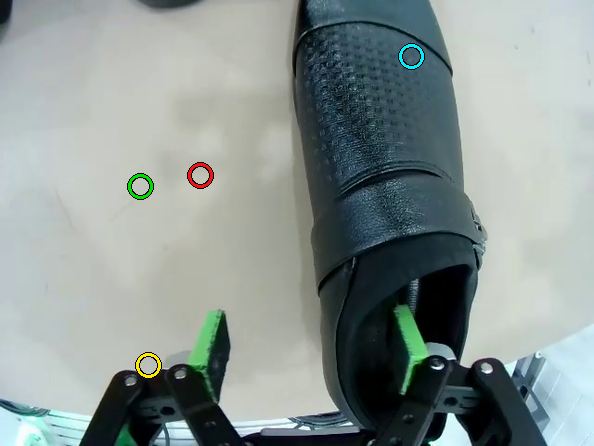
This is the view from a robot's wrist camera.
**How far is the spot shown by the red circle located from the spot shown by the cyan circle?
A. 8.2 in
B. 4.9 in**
B

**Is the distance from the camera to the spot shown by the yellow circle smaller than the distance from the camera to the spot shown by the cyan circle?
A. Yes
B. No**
B

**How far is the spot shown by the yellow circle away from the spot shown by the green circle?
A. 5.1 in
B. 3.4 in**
A

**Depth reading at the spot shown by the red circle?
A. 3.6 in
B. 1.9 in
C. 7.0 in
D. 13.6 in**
C

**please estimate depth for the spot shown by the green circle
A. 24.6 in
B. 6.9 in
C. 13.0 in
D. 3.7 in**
B

